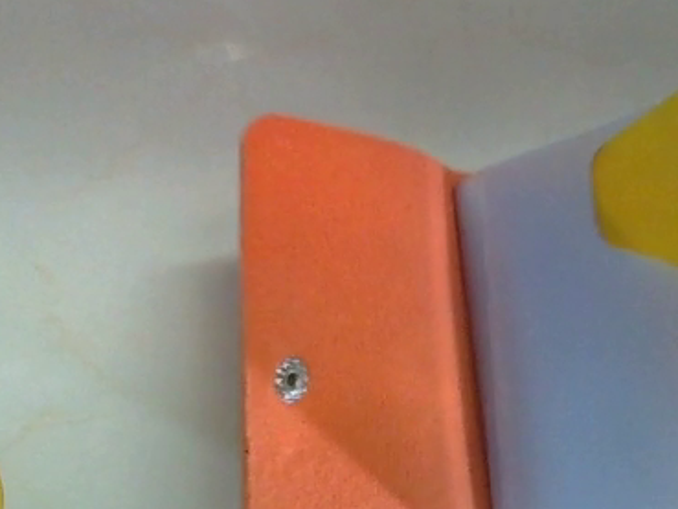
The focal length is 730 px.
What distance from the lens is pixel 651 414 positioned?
0.125 metres

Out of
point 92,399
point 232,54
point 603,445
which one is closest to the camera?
point 603,445

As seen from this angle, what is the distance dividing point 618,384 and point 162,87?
0.123 metres

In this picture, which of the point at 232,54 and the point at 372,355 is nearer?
the point at 372,355

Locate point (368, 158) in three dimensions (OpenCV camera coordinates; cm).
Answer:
(0.6, -2.1, 15.5)

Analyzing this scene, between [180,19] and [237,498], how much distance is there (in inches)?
4.60

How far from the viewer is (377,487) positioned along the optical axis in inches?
5.59

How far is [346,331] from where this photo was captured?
0.143 metres

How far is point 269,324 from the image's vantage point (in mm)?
132

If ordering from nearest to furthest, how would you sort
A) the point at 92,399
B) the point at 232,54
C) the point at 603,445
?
the point at 603,445 → the point at 92,399 → the point at 232,54

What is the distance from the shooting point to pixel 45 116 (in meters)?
0.167

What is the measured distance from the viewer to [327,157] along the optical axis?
147mm

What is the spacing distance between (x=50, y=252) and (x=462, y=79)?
119 mm

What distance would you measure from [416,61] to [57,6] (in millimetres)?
95

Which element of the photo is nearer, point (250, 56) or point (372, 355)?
point (372, 355)

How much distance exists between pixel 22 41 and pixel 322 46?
75 millimetres

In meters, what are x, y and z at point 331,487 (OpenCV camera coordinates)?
(-0.001, 0.042, 0.135)

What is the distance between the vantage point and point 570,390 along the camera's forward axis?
140 millimetres

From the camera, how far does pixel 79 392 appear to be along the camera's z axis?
0.158 metres

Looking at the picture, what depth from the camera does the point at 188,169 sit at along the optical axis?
174 millimetres

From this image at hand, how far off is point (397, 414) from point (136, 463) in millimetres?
58

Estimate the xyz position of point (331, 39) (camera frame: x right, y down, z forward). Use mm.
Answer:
(-2, -59, 193)

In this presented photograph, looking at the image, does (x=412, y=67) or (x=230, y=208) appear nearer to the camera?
(x=230, y=208)
